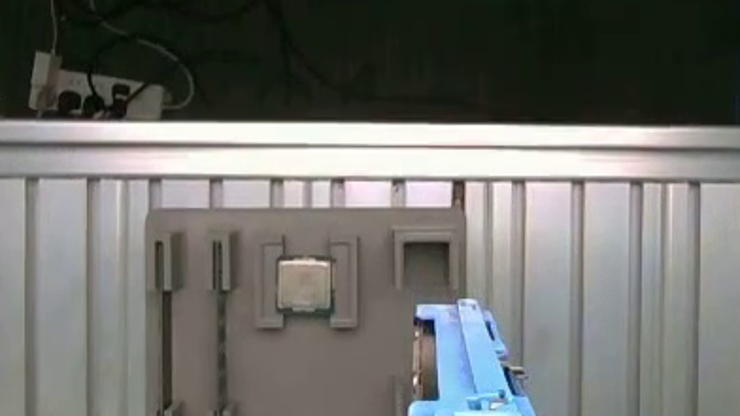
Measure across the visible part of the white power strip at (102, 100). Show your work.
True span ≈ 22.7 cm
Edge pixels: (30, 78), (159, 117)
Span in the image = √((159 − 30)² + (117 − 78)²) = 135 px
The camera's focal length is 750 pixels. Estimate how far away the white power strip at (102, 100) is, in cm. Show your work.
Distance from the camera = focal length × true span ÷ span in the image = 750 × 22.7 ÷ 135 = 126.1 cm
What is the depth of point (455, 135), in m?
0.49
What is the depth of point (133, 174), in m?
0.48
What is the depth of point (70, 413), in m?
0.48
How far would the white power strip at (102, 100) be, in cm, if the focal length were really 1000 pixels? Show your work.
Distance from the camera = focal length × true span ÷ span in the image = 1000 × 22.7 ÷ 135 = 168.1 cm
